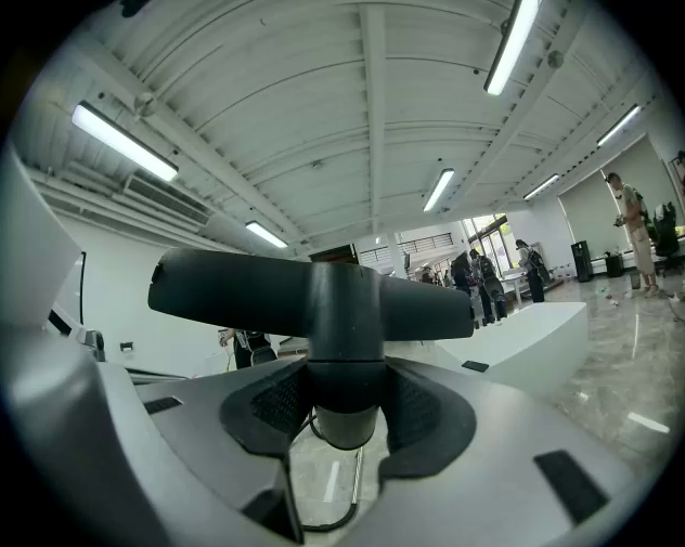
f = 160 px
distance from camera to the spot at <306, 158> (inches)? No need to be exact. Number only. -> 68
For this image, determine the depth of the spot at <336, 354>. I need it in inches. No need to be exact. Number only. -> 3
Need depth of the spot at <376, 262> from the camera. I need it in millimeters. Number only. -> 4565
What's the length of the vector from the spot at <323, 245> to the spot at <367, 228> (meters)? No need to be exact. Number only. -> 1.21
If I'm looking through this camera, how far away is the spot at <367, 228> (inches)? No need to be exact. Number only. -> 158
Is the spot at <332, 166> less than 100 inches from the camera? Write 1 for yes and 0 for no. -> 1
